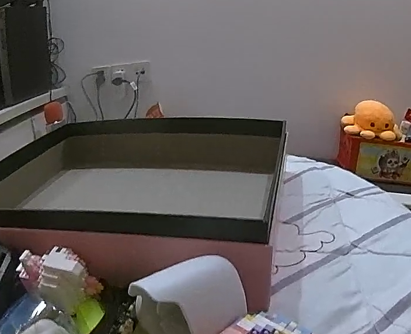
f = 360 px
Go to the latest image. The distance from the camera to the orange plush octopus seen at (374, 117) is 1.092 m.
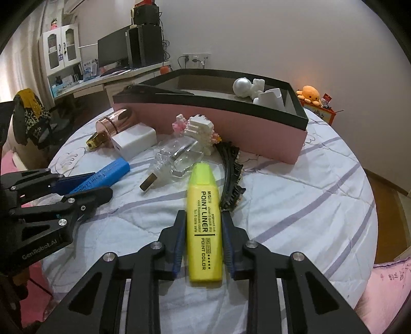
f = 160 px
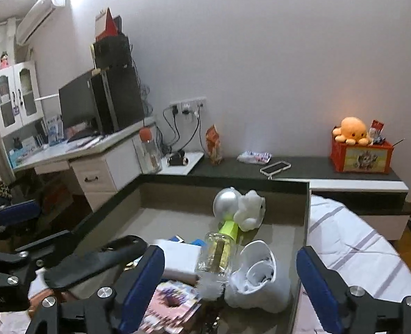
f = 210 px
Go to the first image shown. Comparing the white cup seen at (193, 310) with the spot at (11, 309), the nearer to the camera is the white cup seen at (193, 310).
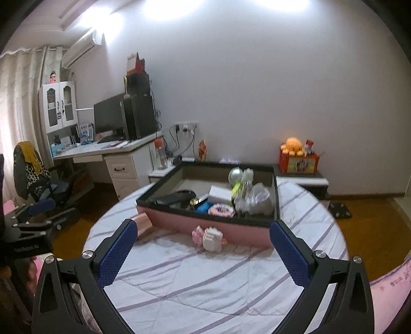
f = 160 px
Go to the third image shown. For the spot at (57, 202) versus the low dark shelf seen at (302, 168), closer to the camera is the low dark shelf seen at (302, 168).
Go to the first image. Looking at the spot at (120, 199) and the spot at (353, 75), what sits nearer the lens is the spot at (120, 199).
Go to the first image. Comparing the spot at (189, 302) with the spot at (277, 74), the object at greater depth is the spot at (277, 74).
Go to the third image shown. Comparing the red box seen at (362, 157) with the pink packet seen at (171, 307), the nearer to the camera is the pink packet.
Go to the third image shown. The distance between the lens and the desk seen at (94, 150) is 0.939 m.
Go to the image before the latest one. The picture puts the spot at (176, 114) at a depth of 1.322 m.
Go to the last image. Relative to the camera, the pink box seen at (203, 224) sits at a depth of 0.255 m.
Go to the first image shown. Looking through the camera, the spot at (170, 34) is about 1.301 m away.
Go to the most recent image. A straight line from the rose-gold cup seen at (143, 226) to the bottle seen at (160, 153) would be 1.063 m long.
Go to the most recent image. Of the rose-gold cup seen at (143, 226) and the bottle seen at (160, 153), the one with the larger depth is the bottle.
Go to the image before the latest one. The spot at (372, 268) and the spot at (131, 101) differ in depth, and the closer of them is the spot at (372, 268).
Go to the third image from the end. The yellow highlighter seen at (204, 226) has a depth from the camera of 0.103 m.
